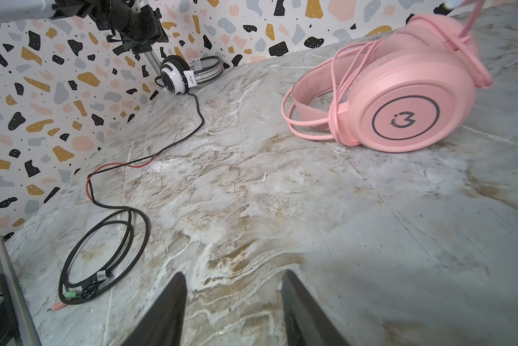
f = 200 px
- What horizontal-and-vertical displacement aligns the gripper with the pink headset near (397, 96)? A rough figure will do. Use a full sentence.
- The in-plane displacement between the gripper axis and the pink headset near (397, 96) amounts to 16 centimeters to the right and 6 centimeters up.
- how far do the fingers have to go forward to get to the pink headset near (397, 96)
A rough figure will do. Use a full sentence.
- The forward distance from the fingertips along the tool axis to the pink headset near (397, 96) is 13 centimeters.
